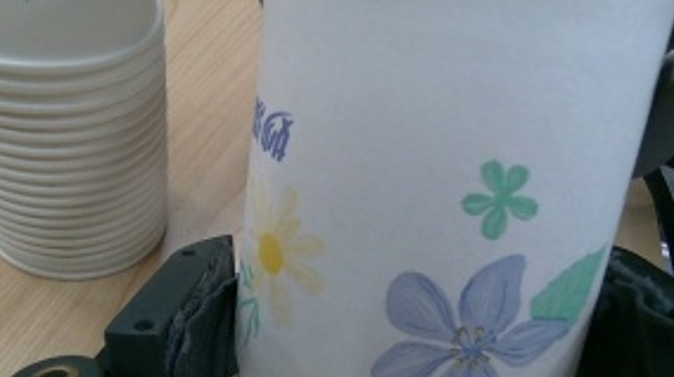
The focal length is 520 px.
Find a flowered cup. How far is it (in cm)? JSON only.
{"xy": [452, 105], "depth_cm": 5.9}
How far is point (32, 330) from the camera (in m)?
0.188
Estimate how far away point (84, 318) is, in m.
0.196
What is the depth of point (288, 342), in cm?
7.8
